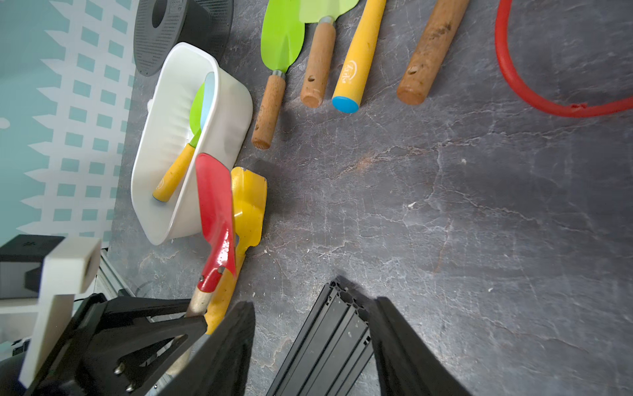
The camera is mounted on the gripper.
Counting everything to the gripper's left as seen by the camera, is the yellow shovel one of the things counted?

Yes.

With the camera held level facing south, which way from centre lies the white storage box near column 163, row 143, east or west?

East.

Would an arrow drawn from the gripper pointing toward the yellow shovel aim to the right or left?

Left.

